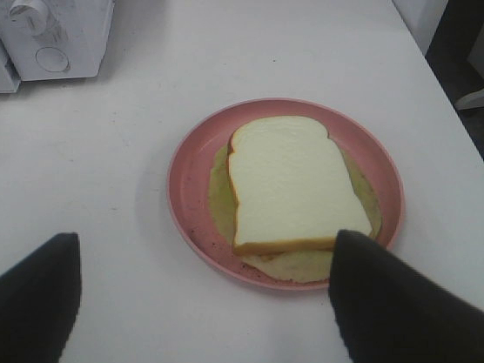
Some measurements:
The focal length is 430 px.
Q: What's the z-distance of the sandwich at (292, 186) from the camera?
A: 36.8 centimetres
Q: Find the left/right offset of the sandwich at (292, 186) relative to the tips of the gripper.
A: Right by 7.9 centimetres
